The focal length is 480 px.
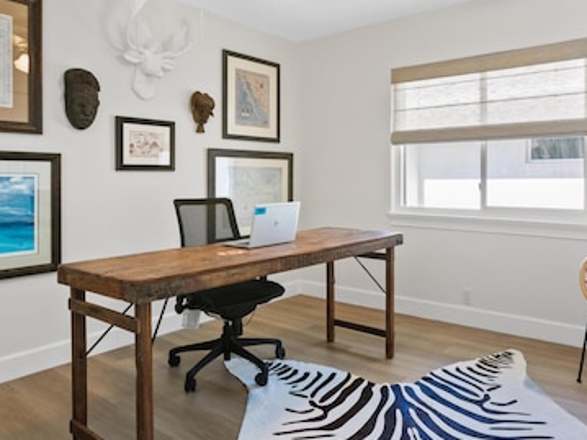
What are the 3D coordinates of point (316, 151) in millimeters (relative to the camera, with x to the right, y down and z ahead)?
(229, -653, 4454)

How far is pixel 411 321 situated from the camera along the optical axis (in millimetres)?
3710

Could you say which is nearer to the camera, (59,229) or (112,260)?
(112,260)

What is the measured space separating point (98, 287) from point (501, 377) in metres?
2.12

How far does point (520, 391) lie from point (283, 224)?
1516mm

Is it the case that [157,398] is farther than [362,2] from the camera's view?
No

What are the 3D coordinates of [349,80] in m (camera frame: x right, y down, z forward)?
(0.50, -1.24, 4.13)

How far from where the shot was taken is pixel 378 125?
3.96 m

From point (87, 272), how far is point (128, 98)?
1.76 meters

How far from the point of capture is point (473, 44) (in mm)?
3332

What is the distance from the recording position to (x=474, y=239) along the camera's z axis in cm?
346

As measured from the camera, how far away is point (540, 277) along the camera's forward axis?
3150 millimetres

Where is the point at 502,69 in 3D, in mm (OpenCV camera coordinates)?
(1494, -1073, 3198)

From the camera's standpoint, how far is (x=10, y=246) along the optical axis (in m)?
2.89

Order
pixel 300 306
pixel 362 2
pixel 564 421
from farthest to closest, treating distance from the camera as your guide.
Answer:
pixel 300 306
pixel 362 2
pixel 564 421

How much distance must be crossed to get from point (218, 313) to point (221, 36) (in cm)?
233

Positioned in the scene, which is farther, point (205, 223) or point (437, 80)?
point (437, 80)

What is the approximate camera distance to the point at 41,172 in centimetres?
296

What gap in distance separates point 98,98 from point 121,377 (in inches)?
66.8

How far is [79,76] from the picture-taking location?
9.86 feet

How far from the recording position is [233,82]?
13.0ft

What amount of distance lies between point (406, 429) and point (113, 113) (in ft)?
8.50

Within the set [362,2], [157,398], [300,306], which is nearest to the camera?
[157,398]
